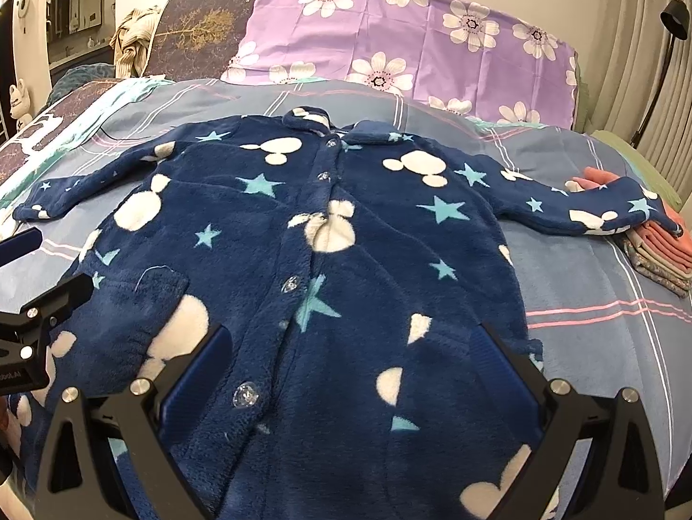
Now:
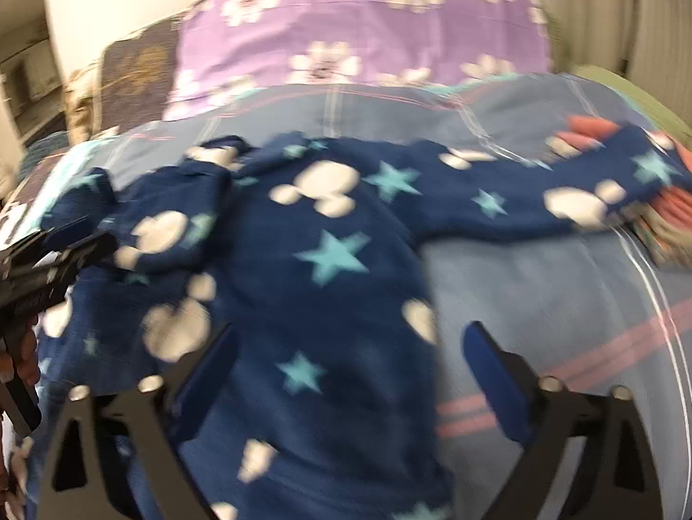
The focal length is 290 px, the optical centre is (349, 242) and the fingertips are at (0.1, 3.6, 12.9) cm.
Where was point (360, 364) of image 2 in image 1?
[476, 271]
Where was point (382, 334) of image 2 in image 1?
[487, 257]
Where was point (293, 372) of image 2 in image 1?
[436, 267]
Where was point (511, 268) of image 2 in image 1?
[546, 245]
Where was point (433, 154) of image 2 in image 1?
[495, 166]
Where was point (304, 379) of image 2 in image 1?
[445, 271]
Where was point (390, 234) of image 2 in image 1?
[481, 205]
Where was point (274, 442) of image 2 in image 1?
[430, 312]
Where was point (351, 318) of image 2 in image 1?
[466, 246]
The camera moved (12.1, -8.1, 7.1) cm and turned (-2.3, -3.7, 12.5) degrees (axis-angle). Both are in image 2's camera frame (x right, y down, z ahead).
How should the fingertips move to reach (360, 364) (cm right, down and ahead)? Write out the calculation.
Same point in image 1: (476, 271)
Lens distortion: too large to triangulate
Depth ≈ 15.6 cm
Right of the camera ≈ 0.7 cm
Down from the camera ≈ 7.0 cm
Offset = (right, down, depth) − fingertips = (0.7, 7.0, 15.6) − (0.1, 3.6, 12.9) = (0.6, 3.4, 2.7) cm
Between the fingers? no
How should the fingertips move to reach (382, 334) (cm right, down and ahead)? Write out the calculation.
Same point in image 1: (487, 257)
Lens distortion: too large to triangulate
Depth ≈ 16.5 cm
Right of the camera ≈ 1.9 cm
Down from the camera ≈ 5.4 cm
Offset = (right, down, depth) − fingertips = (1.9, 5.4, 16.5) − (0.1, 3.6, 12.9) = (1.8, 1.8, 3.6) cm
Between the fingers? no
